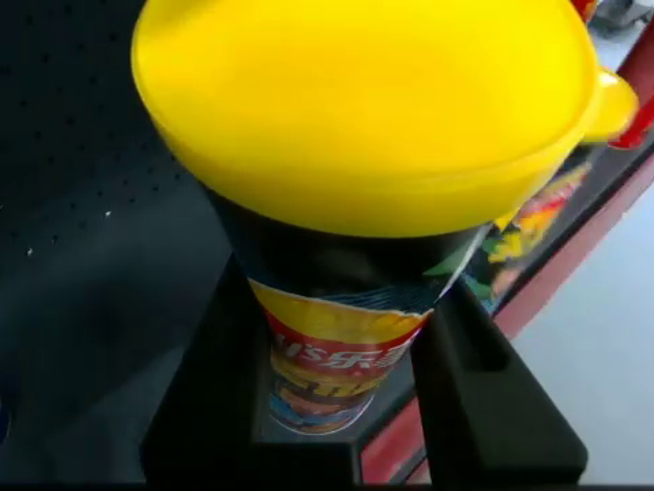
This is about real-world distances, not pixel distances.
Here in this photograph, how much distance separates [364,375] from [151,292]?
0.30m

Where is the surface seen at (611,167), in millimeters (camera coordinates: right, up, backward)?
(314, 87, -509)

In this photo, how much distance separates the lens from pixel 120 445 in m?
0.28

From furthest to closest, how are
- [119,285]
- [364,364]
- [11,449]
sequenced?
[119,285], [11,449], [364,364]

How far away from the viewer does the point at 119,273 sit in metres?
0.37

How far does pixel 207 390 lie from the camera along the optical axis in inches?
2.87

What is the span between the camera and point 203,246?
394 mm

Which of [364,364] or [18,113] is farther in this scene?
[18,113]

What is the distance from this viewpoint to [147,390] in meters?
0.30

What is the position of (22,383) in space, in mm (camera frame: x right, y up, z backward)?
(-217, -99, -302)

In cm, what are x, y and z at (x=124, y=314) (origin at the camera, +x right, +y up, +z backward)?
(-16.1, -5.5, -34.3)

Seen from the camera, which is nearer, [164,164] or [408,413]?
[408,413]

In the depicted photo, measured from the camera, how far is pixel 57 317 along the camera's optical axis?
0.34m

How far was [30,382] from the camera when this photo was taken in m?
0.30

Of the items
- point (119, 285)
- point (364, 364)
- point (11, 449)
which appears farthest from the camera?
point (119, 285)

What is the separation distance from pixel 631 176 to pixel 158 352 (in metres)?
0.52

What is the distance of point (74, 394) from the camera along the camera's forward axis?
0.30m

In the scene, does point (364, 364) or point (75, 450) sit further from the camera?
point (75, 450)

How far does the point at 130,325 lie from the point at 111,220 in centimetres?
11.8

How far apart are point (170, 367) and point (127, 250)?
128 millimetres

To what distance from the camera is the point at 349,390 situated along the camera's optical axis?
102mm

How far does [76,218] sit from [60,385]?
149 mm
